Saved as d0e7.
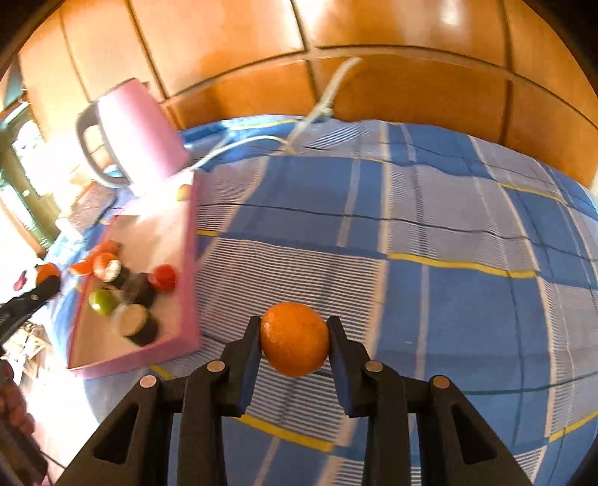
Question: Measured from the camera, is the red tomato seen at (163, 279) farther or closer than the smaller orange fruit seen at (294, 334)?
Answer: Farther.

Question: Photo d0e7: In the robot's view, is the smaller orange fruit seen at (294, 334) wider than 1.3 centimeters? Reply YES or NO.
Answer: YES.

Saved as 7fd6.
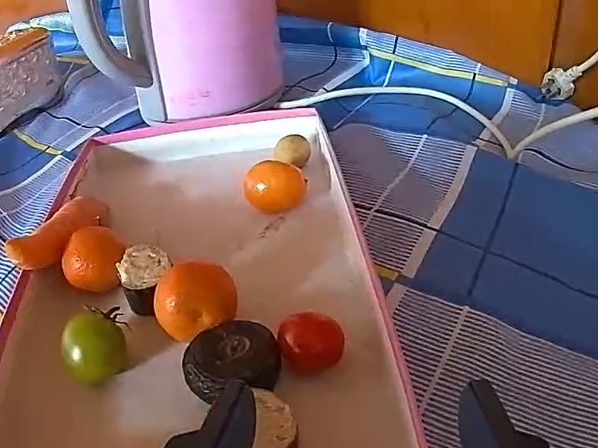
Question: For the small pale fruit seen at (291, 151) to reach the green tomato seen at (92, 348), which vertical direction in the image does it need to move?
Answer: Down.

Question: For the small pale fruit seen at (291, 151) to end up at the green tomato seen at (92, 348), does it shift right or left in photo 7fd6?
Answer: Left.

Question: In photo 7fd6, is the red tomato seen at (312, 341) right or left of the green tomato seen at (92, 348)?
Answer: Right.

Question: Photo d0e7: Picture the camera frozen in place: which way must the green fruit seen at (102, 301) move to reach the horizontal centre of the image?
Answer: Right.

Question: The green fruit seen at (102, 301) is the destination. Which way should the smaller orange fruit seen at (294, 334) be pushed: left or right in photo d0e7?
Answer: Left.

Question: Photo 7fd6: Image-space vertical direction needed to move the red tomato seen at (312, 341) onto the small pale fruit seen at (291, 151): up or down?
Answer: Up.

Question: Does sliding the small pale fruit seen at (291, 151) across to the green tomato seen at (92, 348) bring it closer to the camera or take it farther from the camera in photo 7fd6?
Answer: Closer.

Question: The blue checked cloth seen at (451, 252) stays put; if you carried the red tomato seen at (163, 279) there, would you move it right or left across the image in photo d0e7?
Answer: Right.

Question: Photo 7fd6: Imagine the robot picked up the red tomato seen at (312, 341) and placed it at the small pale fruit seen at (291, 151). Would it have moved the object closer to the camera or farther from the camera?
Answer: Farther.

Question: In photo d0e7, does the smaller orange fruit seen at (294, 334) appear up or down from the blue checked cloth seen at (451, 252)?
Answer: Down.

